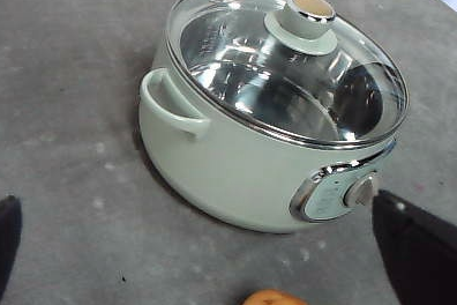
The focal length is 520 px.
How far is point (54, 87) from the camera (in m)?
0.584
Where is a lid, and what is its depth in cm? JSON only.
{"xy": [313, 91], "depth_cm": 59.9}
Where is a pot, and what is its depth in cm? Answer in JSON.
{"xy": [275, 106], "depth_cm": 59.0}
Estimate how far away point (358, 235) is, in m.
0.539
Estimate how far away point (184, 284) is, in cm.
44.6
